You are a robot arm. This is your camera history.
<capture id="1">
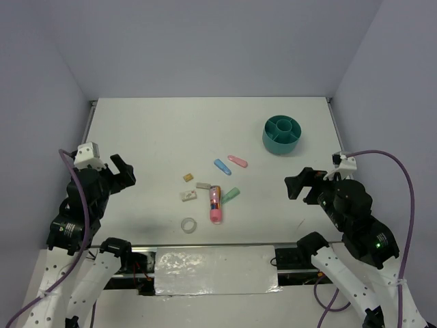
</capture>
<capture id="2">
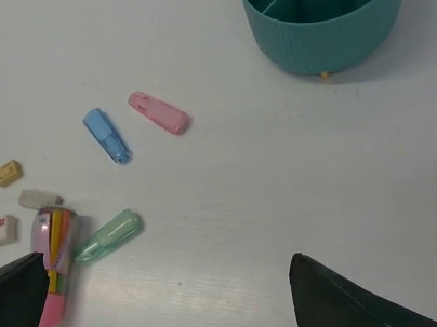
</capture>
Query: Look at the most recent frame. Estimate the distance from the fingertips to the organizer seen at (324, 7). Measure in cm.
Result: 34.8 cm
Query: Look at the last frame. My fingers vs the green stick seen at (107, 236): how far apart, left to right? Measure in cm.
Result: left 7.7 cm
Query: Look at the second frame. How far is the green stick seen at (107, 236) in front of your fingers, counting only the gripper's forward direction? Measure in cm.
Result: 18.9 cm
